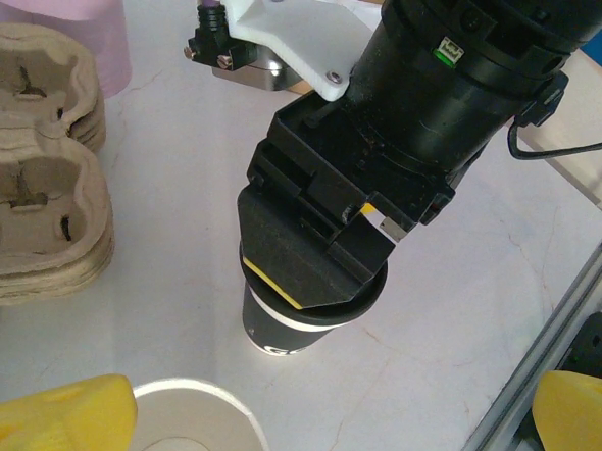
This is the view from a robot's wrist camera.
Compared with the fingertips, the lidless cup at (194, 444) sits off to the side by 0.088 metres left.
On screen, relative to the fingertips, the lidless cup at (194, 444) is lower.
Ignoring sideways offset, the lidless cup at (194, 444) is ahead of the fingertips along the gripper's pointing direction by 0.106 metres.
